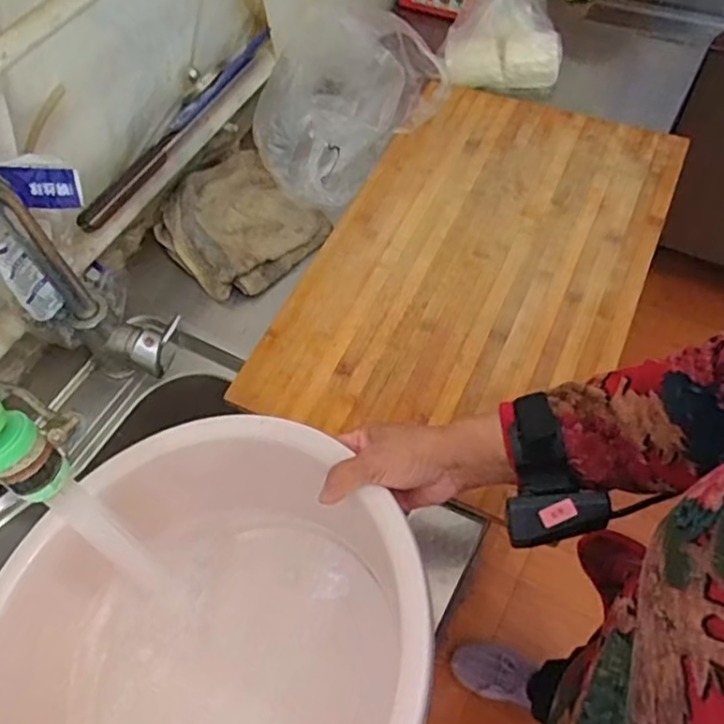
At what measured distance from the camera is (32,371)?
705mm

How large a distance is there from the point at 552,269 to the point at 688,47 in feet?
1.819

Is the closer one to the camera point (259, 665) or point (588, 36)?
point (259, 665)

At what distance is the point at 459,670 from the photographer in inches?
48.26

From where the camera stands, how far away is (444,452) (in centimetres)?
45.0

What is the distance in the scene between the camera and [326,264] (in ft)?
2.395

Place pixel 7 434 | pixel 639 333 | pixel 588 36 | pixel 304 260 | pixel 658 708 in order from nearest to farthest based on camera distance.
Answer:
pixel 658 708, pixel 7 434, pixel 304 260, pixel 588 36, pixel 639 333

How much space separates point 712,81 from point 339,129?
2.185ft

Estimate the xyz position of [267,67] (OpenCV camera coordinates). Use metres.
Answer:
(-0.126, -0.393, 0.836)

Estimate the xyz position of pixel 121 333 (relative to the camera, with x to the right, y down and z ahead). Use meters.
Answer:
(-0.249, -0.029, 0.647)

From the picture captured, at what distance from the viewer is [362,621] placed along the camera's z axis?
1.811 feet

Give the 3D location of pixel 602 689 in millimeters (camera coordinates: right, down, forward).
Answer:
(123, 168, 320)

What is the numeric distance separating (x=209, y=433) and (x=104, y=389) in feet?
0.847

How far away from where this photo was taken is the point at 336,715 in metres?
0.516

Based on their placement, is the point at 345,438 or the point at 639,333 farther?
the point at 639,333

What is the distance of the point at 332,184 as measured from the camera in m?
0.824

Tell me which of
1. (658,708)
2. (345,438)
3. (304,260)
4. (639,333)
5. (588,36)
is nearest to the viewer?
(658,708)

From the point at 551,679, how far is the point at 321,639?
0.773 meters

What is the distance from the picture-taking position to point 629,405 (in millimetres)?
415

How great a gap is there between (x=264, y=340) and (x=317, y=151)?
0.264 meters

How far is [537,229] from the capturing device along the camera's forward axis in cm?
73.8

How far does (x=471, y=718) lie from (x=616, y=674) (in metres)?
1.030

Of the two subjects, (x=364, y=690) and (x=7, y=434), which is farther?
(x=364, y=690)
